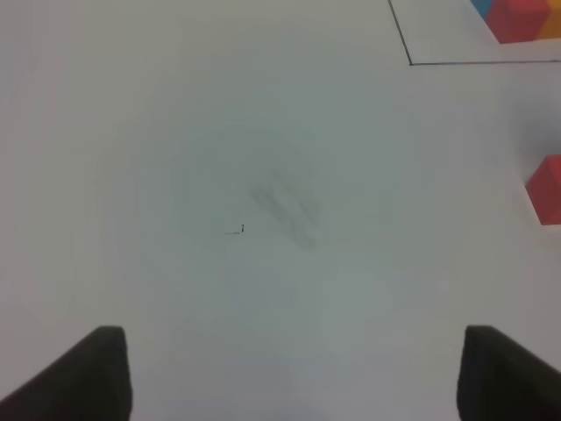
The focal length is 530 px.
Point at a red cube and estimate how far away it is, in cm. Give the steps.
Pixel: (548, 188)
Edges: (543, 160), (543, 224)
Size in the image = 224 − 160 = 64 px
True size ≈ 5.0 cm
Distance = focal length × true size ÷ size in the image = 530 × 5.0 ÷ 64 = 41.4 cm
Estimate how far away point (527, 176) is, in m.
0.442
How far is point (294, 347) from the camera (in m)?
0.350
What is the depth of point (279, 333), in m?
0.355
